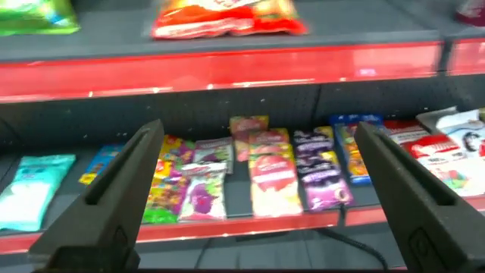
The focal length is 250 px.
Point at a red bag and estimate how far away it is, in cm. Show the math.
Position in the image: (191, 18)
Endpoints: (156, 19), (297, 19)
Apparent span = 297 - 156 = 141 px
Physical span: about 16.5 cm
Distance = focal length * physical span / apparent span = 250 * 16.5 / 141 = 29.3 cm
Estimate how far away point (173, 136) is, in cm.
75.2
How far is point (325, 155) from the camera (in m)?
0.669
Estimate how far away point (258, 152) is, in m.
0.661
